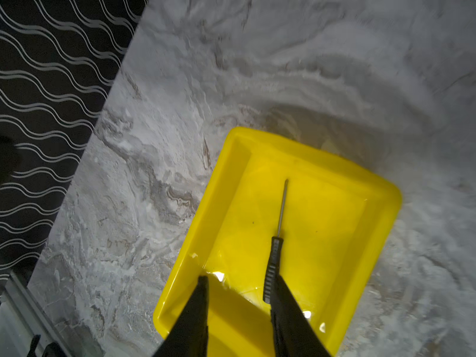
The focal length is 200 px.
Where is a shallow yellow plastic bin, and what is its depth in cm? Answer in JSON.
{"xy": [343, 205], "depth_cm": 25.2}
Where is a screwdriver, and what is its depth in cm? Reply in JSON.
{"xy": [273, 265], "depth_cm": 25.9}
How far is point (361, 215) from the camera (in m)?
0.239
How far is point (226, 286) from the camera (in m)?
0.284
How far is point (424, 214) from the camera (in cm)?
22.5
